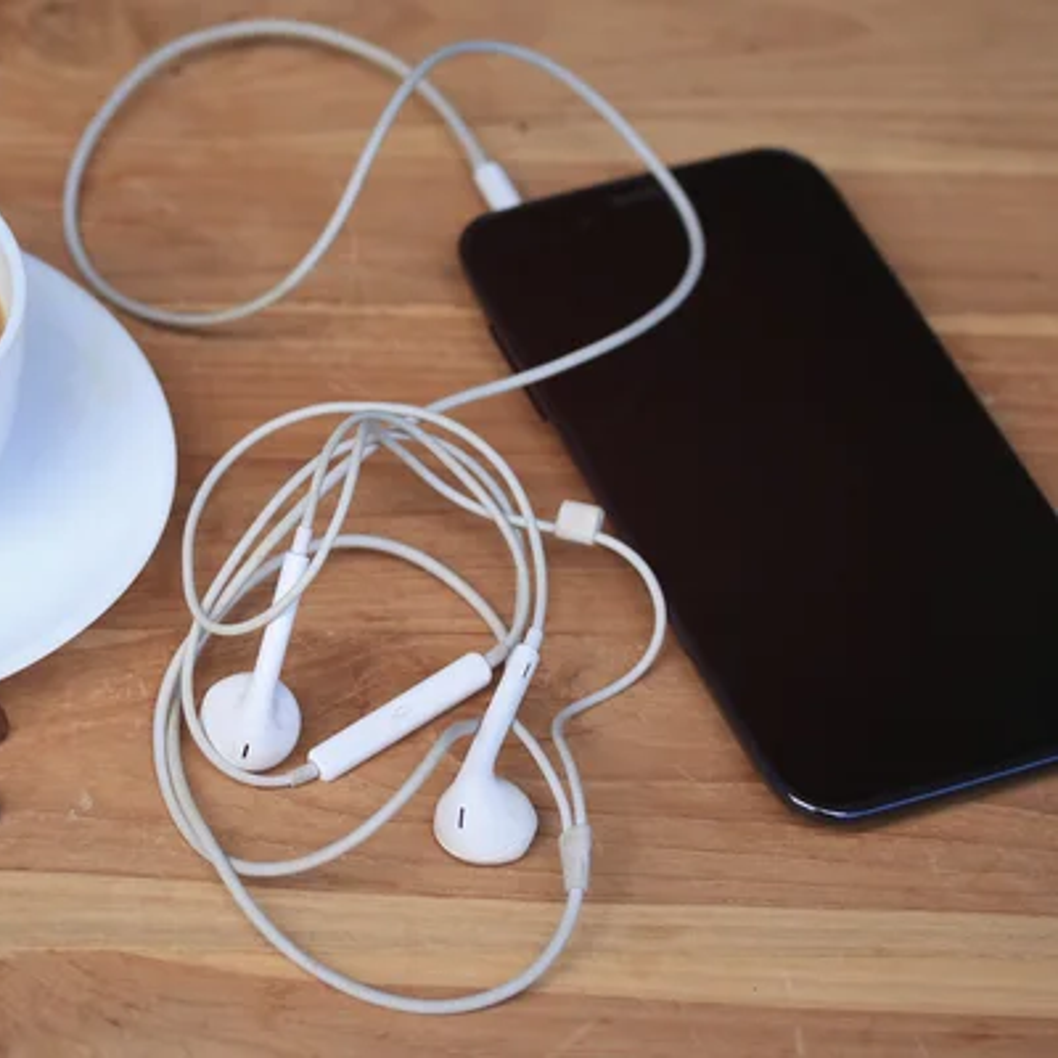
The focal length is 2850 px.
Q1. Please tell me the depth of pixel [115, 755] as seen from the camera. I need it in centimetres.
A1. 52.7

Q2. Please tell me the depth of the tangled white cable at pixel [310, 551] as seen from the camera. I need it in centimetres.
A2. 53.0

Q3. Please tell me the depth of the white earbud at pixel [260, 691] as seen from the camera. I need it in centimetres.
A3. 51.7

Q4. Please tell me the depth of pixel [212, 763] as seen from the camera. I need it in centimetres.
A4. 52.5

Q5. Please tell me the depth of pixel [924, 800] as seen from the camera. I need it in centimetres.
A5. 52.6

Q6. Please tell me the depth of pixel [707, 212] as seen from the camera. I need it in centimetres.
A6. 60.6

